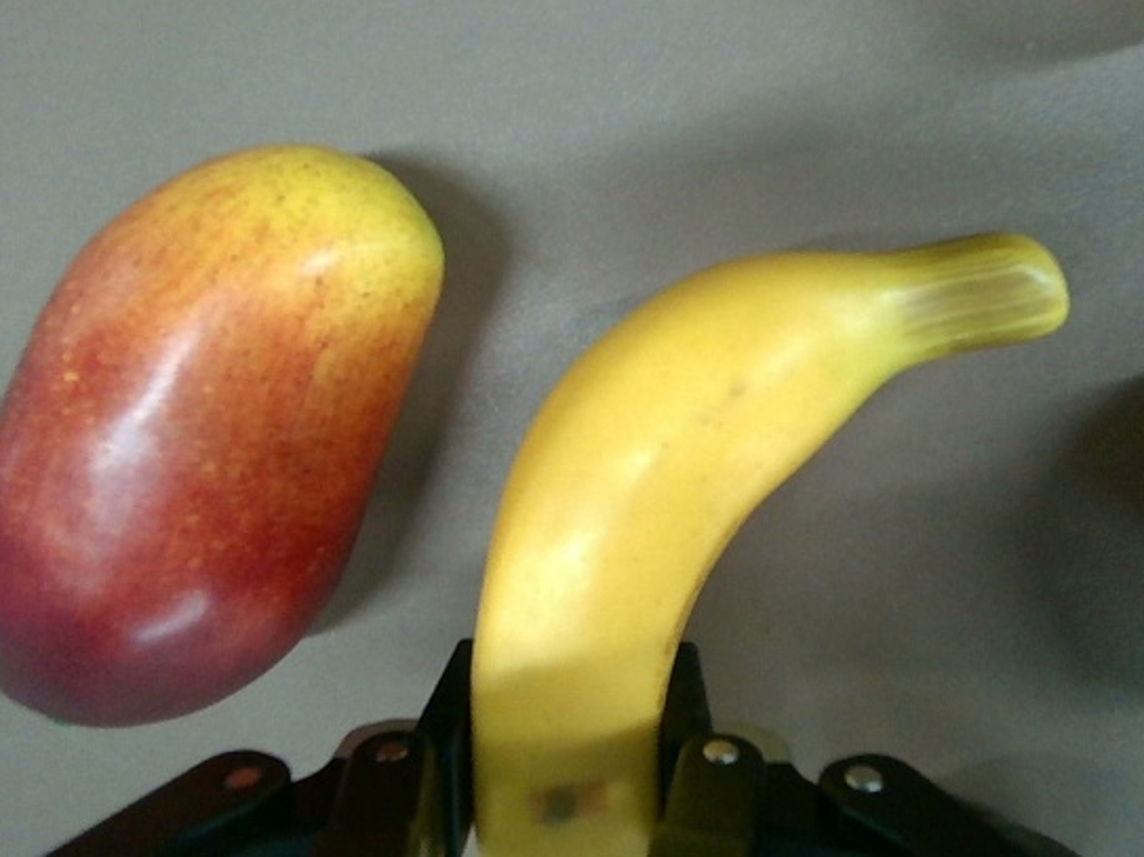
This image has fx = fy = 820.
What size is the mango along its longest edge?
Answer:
Along its longest axis, the mango measures 112 millimetres.
